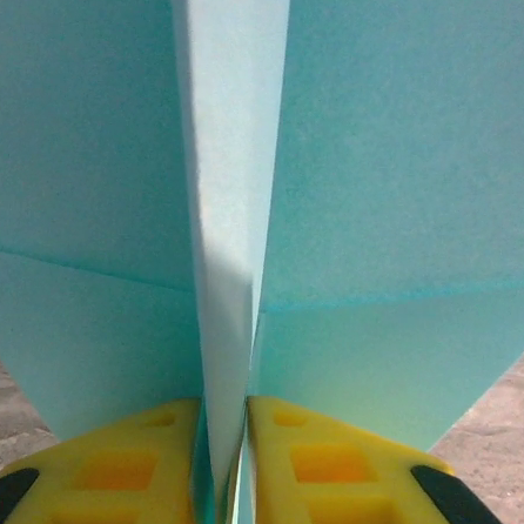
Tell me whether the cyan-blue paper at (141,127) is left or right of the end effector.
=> left
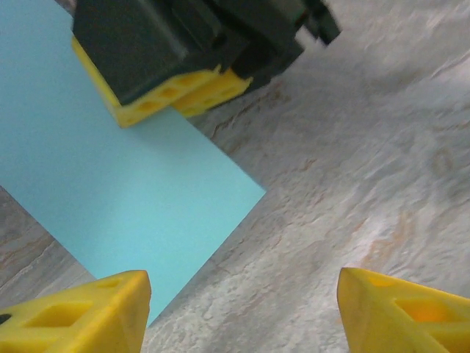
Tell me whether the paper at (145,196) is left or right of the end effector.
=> left
